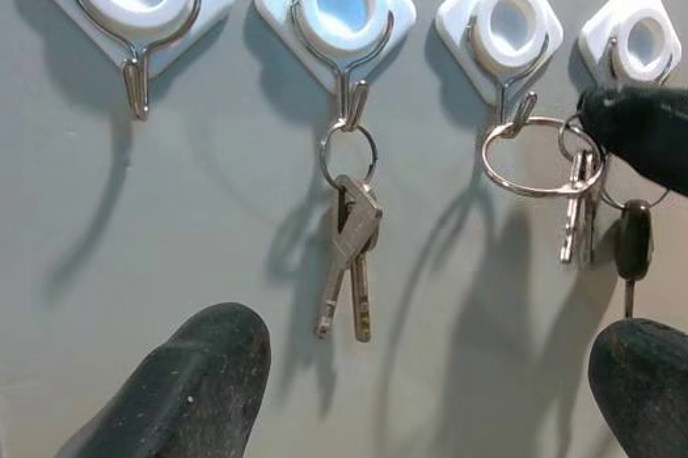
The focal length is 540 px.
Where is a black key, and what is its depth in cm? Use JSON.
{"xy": [634, 245], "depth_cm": 20.8}
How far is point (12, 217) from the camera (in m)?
0.145
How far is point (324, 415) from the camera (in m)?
0.195
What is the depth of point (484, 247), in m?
0.206
